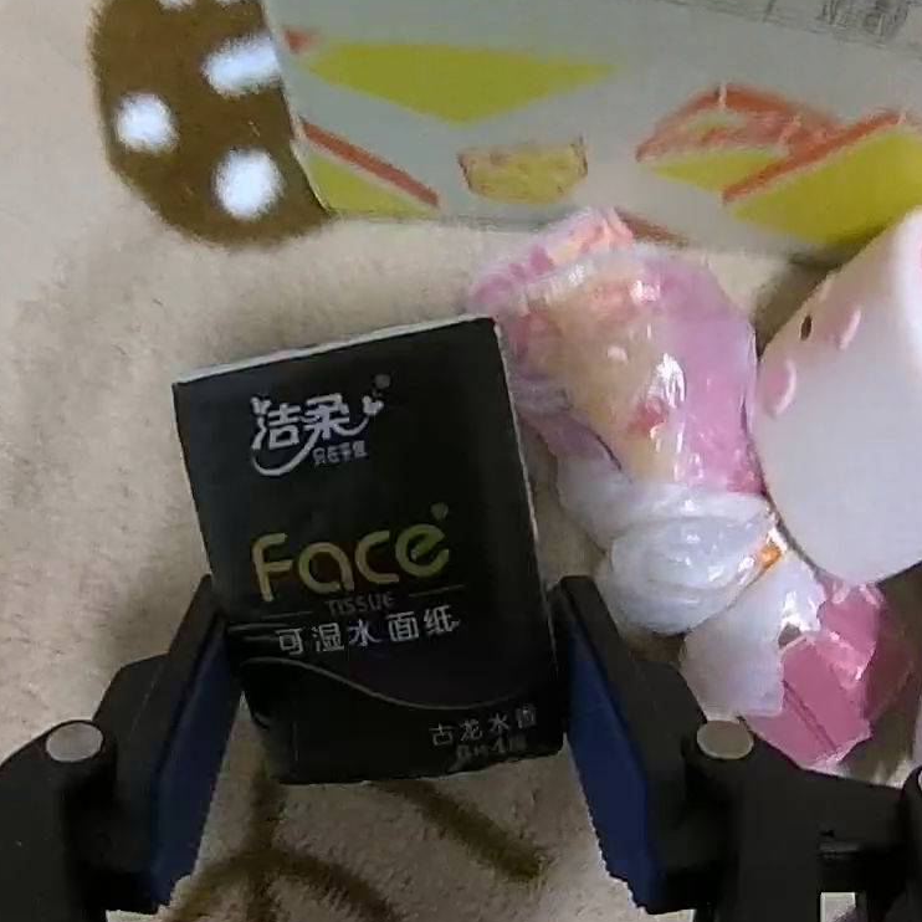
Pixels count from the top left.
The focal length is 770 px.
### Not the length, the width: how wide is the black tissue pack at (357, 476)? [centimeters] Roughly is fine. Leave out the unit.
4

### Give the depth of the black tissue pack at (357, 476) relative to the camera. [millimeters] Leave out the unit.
99

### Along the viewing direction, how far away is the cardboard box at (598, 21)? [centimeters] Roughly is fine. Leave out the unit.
11

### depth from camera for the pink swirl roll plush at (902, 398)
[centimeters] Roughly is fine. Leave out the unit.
11

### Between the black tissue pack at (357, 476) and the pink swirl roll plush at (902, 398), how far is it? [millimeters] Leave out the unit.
92

